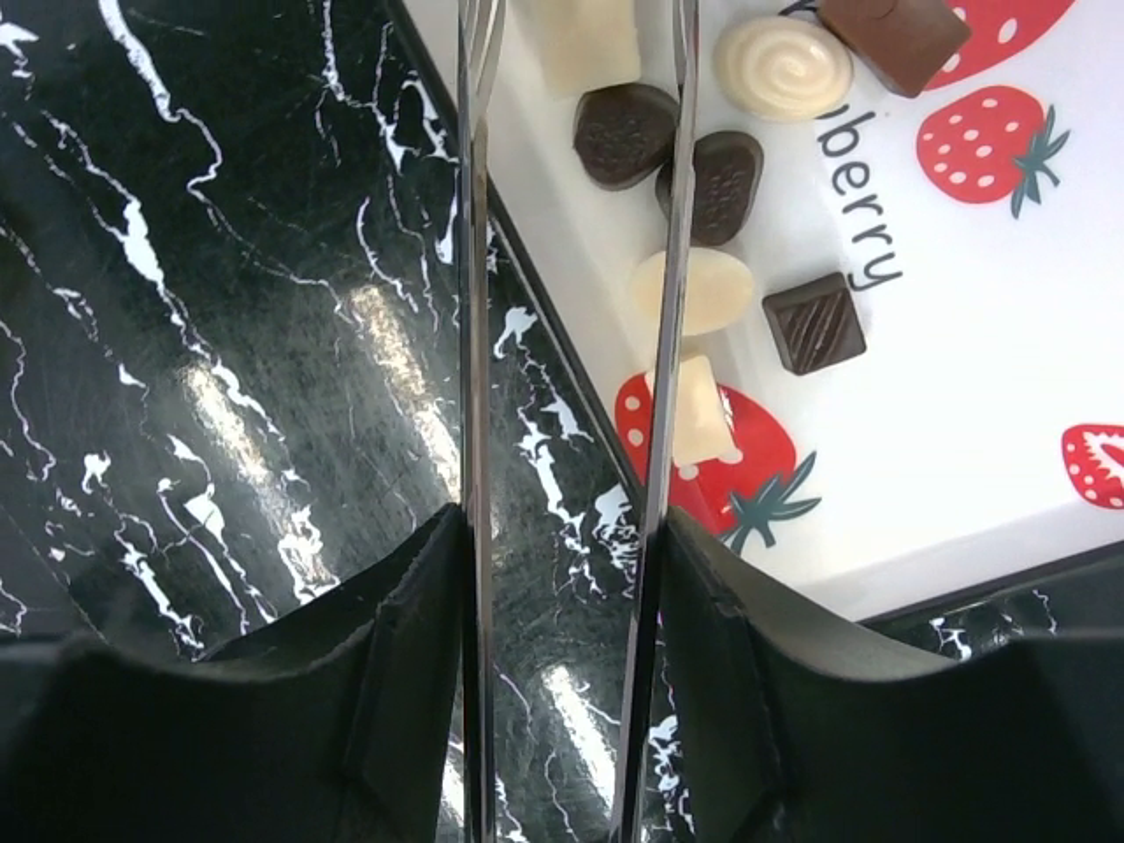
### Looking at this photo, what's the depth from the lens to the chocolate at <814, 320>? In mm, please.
About 213 mm

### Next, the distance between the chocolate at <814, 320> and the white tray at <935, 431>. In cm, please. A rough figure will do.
About 7 cm

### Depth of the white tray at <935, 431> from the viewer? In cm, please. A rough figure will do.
About 24 cm

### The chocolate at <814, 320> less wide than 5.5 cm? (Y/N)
Y

